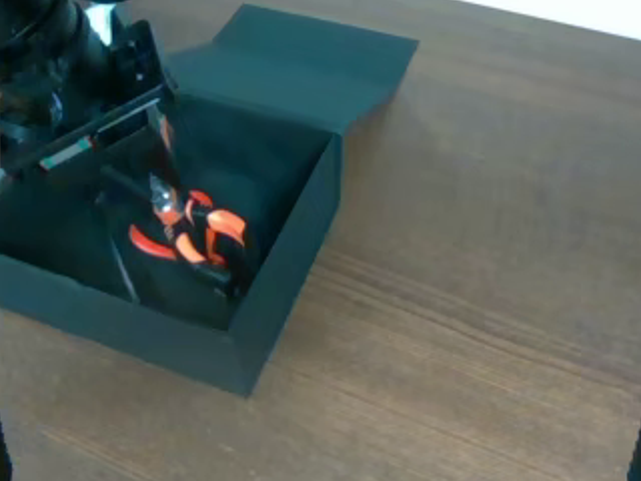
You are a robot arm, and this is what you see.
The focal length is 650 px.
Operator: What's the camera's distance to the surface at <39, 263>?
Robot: roughly 49.1 cm
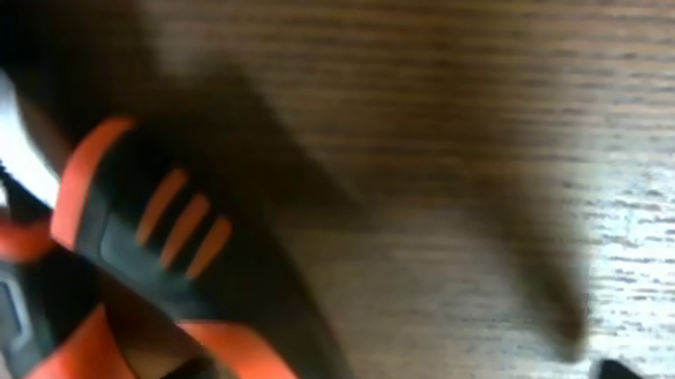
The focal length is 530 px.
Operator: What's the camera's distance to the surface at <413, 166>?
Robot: roughly 8.6 cm
